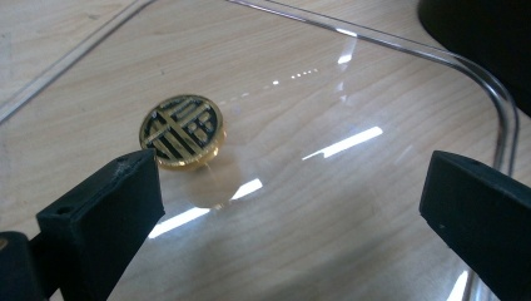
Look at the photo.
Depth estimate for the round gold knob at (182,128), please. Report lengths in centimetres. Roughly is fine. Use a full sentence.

Along the camera's viewing axis, the round gold knob at (182,128) is 10cm out.

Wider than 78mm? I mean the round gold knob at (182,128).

no

